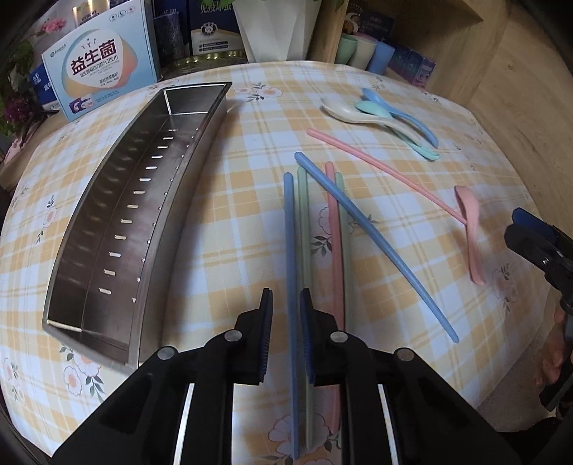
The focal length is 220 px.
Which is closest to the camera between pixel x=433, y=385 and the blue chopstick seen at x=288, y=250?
Pixel x=433, y=385.

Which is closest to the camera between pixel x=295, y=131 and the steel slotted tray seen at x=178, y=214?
The steel slotted tray seen at x=178, y=214.

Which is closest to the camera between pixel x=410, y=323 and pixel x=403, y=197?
Pixel x=410, y=323.

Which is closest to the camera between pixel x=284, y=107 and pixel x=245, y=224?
Pixel x=245, y=224.

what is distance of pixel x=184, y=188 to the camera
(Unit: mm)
About 149 millimetres.

